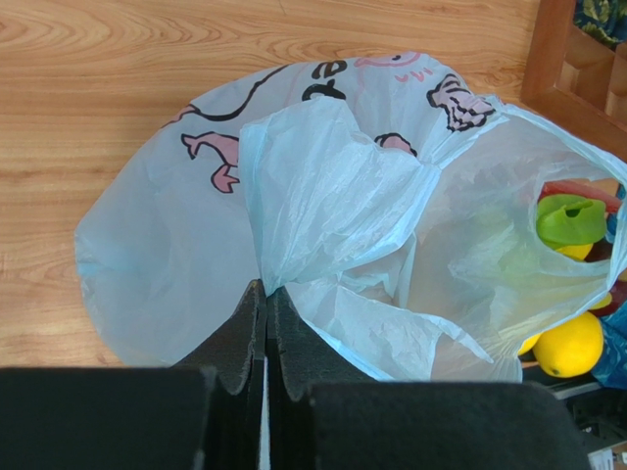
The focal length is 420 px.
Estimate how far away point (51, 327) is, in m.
0.344
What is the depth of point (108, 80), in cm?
37.1
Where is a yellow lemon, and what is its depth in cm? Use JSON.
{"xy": [583, 249], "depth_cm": 43.8}
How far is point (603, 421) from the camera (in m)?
0.537
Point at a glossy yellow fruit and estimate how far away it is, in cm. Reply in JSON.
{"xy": [569, 345], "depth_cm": 43.8}
